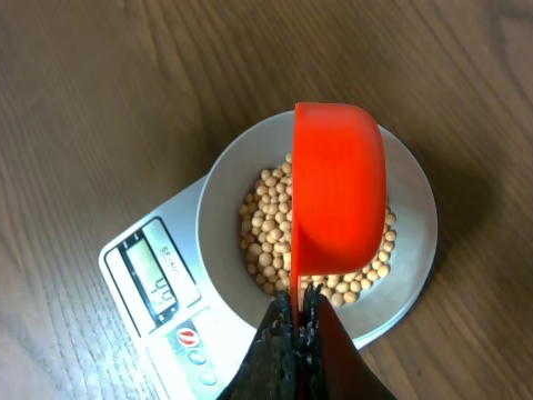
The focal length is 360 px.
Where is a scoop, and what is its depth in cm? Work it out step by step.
Location: (338, 146)
Endpoints: (337, 273), (340, 104)
Apparent size = sqrt((340 - 337)**2 + (273 - 104)**2) = 169 px
Actual size ~ 4.9 cm
Depth = focal length * actual size / apparent size = 360 * 4.9 / 169 = 10.4 cm
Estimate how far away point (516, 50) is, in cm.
27.1
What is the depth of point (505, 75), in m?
0.269
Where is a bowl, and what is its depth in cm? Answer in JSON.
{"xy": [255, 151], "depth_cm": 20.6}
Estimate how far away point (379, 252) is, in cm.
20.8
